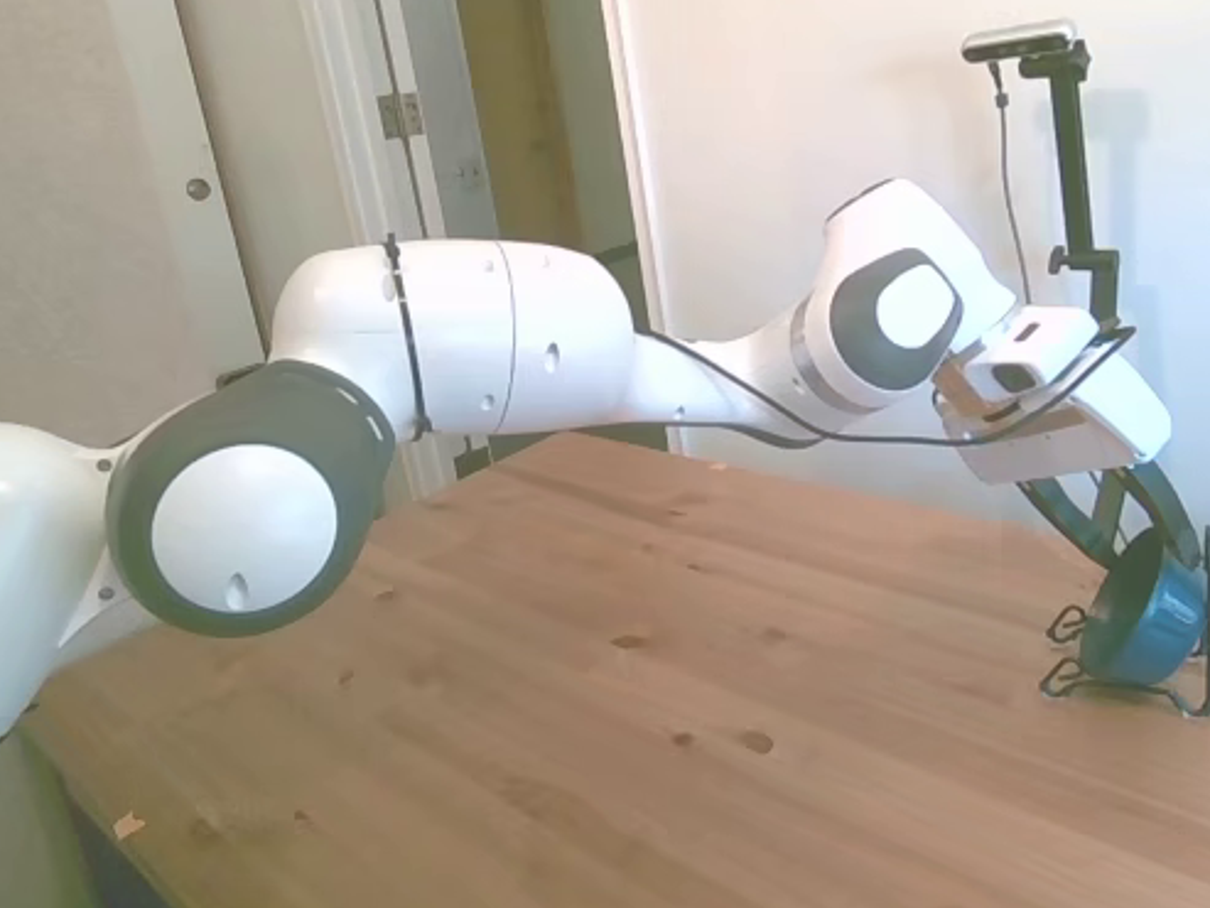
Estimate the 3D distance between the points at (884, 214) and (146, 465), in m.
0.468
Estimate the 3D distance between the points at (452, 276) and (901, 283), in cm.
28.9
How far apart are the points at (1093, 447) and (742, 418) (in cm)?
24.1
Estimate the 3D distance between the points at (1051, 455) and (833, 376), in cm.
19.1
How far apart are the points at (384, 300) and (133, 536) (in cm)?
15.0
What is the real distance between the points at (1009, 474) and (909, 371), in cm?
19.6
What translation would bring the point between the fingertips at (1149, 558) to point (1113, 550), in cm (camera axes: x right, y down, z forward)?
-1.1, 0.4, 3.8
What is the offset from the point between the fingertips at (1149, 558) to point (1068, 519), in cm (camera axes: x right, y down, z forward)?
-4.7, -2.2, 3.4
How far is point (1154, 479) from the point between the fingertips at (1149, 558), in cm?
8.8
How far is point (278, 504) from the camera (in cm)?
39.0
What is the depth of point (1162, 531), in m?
0.662
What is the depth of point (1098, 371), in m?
0.623
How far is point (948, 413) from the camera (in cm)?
76.4
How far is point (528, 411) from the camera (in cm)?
51.1
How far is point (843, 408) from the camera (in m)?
0.646
